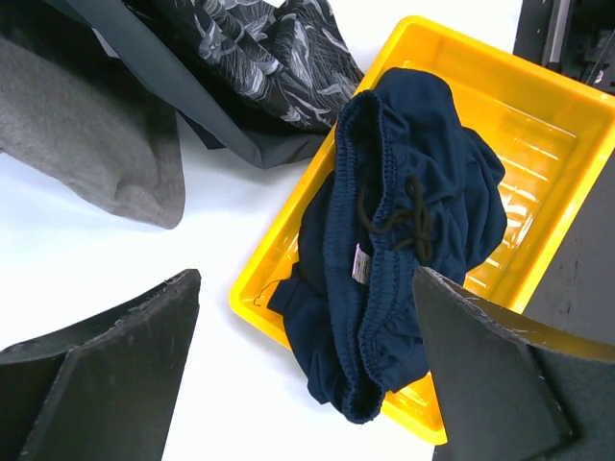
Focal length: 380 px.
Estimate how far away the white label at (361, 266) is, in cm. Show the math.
Physical size ~ 2.9 cm
Edge pixels: (359, 283), (363, 251)
Size in pixels = sqrt((363 - 359)**2 + (283 - 251)**2) = 32 px
Depth = focal length * physical size / size in pixels = 380 * 2.9 / 32 = 34.4 cm
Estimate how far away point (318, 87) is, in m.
0.46
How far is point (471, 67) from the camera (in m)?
0.41
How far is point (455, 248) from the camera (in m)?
0.38
